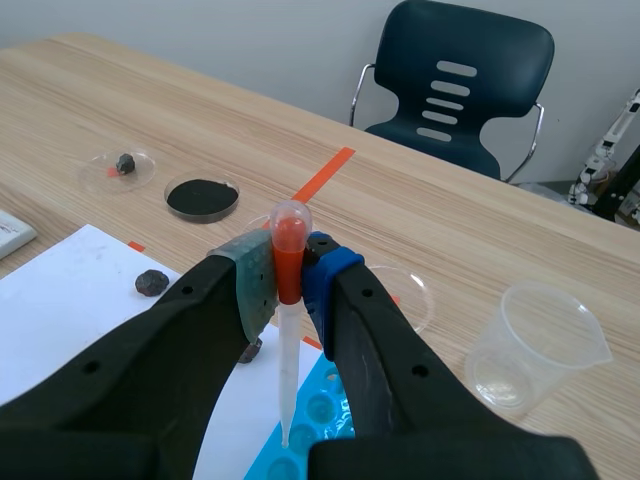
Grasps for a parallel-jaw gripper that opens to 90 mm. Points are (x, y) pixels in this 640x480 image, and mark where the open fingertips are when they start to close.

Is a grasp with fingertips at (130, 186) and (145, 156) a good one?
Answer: No

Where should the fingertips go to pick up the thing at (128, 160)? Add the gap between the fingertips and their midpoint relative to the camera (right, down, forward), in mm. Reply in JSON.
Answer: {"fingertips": [[112, 168], [141, 171]], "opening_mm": 37, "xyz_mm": [-255, -87, 497]}

